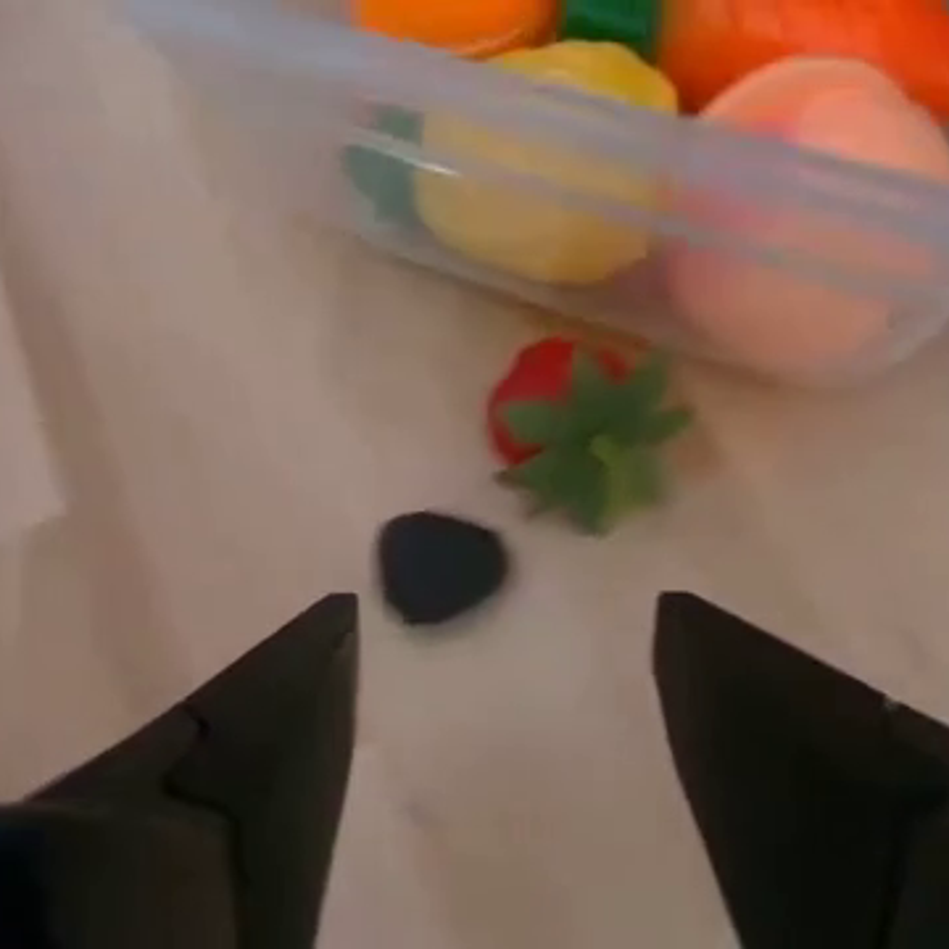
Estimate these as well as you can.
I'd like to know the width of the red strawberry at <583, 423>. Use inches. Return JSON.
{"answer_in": 1.4}
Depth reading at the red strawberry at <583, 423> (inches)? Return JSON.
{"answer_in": 6.9}
